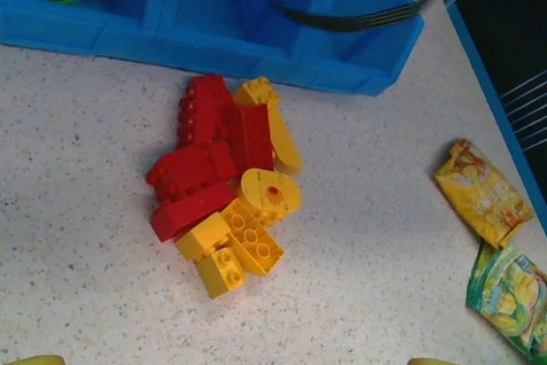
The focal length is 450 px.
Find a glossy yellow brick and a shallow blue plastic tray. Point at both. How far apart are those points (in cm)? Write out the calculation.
Glossy yellow brick: pixel (221, 272), depth ≈ 33.8 cm
Shallow blue plastic tray: pixel (155, 12), depth ≈ 34.4 cm
Gap in the image plane ≈ 20.7 cm
Depth gap = 34.4 - 33.8 = 0.6 cm
Total distance = √(gap in the image plane² + depth gap²) = √(20.7² + 0.6²) = 20.7 cm
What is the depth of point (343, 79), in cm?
49.2
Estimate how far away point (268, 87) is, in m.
0.428
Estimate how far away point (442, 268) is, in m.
0.526
